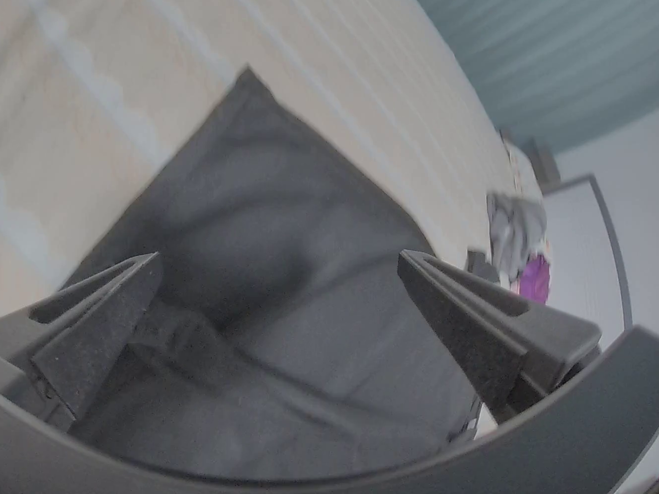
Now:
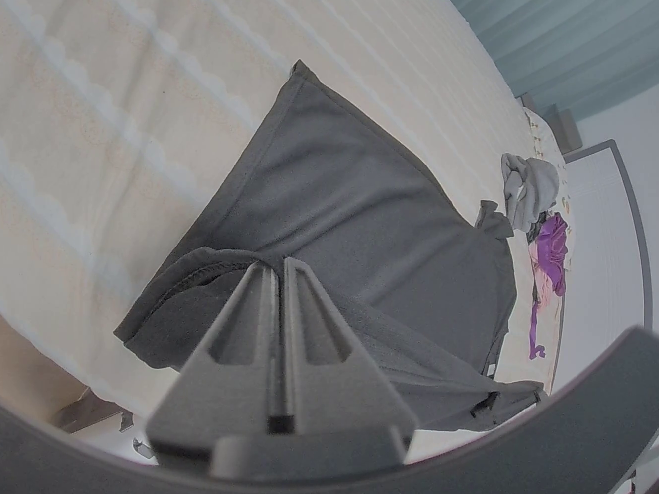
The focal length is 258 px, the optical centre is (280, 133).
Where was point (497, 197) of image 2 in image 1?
[484, 242]
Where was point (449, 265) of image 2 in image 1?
[433, 338]
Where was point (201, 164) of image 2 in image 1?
[59, 217]
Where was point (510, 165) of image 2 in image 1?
[495, 203]
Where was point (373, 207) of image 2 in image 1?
[341, 283]
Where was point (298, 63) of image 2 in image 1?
[246, 72]
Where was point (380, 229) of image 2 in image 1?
[349, 314]
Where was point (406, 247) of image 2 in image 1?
[383, 329]
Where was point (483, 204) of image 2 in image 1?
[471, 253]
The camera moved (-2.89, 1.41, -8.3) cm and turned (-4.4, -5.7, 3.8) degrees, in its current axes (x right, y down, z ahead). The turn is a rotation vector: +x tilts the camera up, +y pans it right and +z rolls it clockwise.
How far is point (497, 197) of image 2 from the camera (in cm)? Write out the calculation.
Match in image 1: (484, 242)
Lens distortion: too large to triangulate
Estimated depth ≈ 45.5 cm
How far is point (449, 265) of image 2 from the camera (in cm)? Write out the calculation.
Match in image 1: (433, 338)
Lens distortion: too large to triangulate
Estimated depth ≈ 28.3 cm
